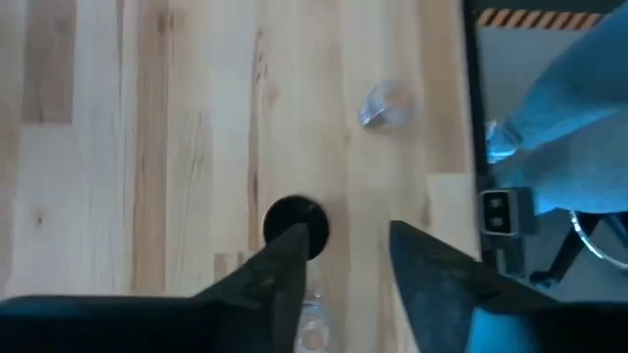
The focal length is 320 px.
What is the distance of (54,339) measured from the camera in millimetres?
36

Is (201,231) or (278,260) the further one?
(201,231)

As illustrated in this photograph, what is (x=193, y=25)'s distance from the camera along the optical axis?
322mm

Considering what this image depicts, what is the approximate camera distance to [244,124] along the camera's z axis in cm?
31.9

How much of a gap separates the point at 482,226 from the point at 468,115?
4.78 inches

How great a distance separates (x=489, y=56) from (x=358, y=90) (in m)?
1.207

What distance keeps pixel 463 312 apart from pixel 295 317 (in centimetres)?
4.2

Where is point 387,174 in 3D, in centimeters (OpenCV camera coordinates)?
(7.4, -0.5, 33.2)

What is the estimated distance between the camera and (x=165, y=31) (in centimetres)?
31.8

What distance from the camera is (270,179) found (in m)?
0.316

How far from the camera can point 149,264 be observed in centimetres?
29.5

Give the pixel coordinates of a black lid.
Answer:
(293, 221)

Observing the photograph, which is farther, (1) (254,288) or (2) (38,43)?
(2) (38,43)

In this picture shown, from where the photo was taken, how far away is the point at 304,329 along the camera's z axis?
0.257 meters

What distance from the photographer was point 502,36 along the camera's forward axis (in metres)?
1.281

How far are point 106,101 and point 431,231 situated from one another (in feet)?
1.147

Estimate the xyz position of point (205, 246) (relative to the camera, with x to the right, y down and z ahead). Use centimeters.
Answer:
(-10.6, 6.5, 30.3)

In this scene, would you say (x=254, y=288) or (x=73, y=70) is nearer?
(x=254, y=288)
